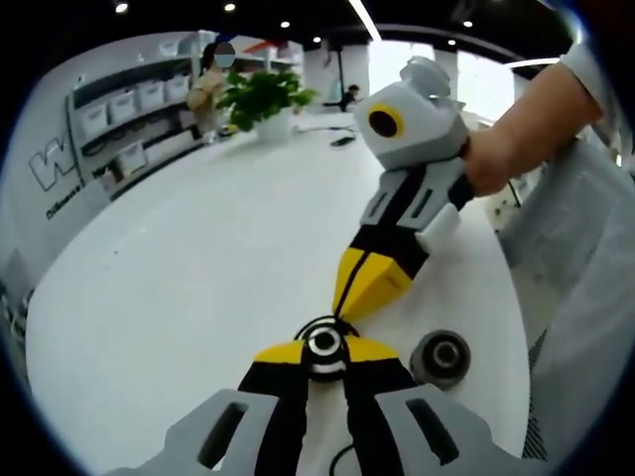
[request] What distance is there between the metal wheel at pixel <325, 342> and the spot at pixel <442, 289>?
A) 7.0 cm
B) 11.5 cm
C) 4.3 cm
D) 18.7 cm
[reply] B) 11.5 cm
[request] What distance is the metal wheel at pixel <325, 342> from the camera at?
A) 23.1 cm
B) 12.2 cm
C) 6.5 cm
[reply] B) 12.2 cm
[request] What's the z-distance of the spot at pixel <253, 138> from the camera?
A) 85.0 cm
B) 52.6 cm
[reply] A) 85.0 cm
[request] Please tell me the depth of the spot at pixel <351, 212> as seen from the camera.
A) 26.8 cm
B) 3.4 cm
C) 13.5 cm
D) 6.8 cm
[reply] A) 26.8 cm
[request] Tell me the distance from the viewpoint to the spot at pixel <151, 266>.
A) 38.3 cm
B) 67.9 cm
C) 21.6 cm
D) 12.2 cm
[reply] C) 21.6 cm
